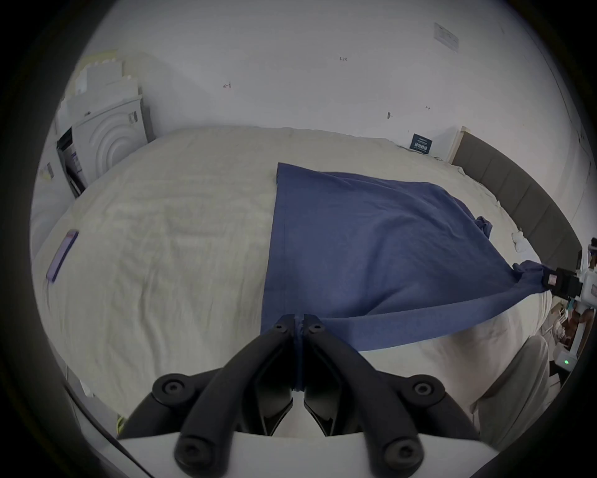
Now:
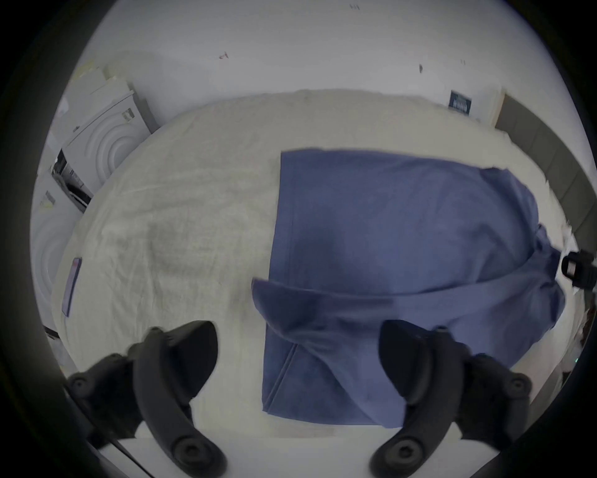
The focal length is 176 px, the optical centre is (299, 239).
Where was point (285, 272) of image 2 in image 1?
[276, 237]
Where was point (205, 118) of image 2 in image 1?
[205, 138]
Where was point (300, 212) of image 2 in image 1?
[285, 207]
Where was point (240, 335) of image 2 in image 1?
[243, 273]
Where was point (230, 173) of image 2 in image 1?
[234, 181]
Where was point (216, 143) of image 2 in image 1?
[220, 159]
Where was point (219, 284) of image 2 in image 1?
[229, 243]
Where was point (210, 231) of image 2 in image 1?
[222, 213]
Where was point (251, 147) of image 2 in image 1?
[249, 166]
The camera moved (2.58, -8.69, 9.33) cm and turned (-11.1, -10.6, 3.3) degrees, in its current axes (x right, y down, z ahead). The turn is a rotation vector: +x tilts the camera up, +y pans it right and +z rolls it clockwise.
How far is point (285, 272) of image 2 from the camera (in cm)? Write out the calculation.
Match in image 1: (276, 237)
Lens distortion: small
With the camera's turn undone = (276, 237) rotated by (11.1, 10.6, -3.3) degrees = (308, 203)
Shift in y = 203 − 272 = -69 px
Pixels from centre = 203 − 239 = -36 px
Depth = (focal length × move down − pixels from centre × move ahead) / shift = (176 × (-8.69) − (-36) × 9.33) / (-69) = (-1529.44 − (-335.88)) / (-69) = -1193.56 / (-69) = 17.3 cm
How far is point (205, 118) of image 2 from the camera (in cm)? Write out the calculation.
Match in image 1: (205, 138)
Lens distortion: too large to triangulate
Estimated depth ≈ 50.4 cm
